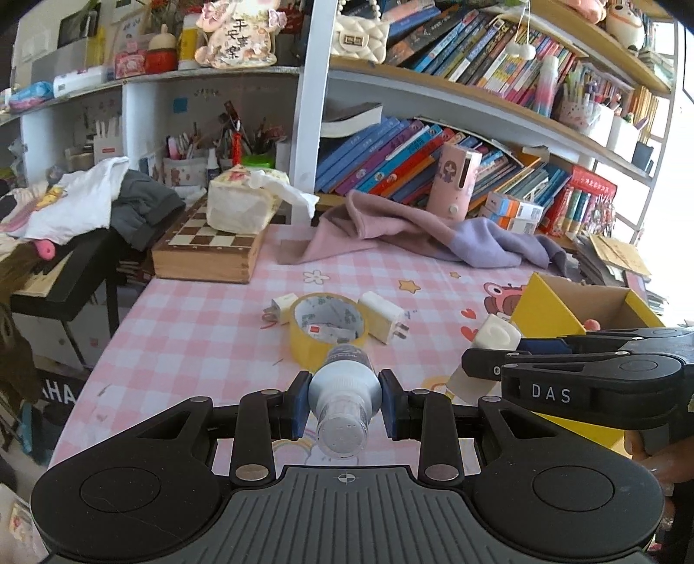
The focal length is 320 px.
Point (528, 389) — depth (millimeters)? 120
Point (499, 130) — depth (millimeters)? 728
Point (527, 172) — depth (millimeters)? 661
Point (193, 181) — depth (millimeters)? 680
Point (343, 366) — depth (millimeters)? 131
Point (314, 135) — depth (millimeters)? 530
